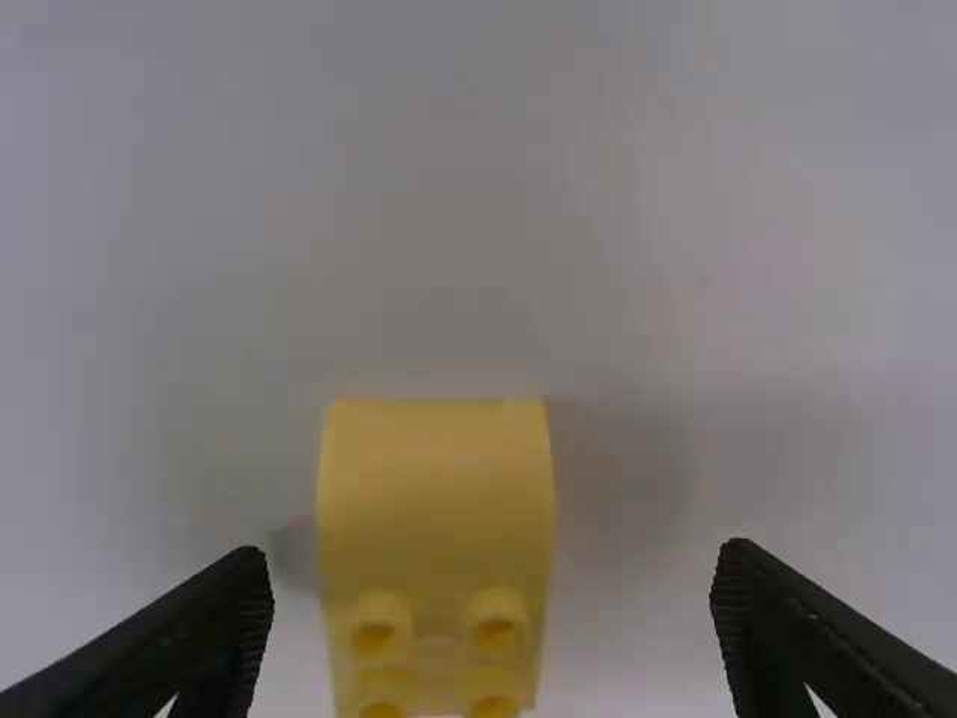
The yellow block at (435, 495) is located 0.025 m from the end effector's fingertips.
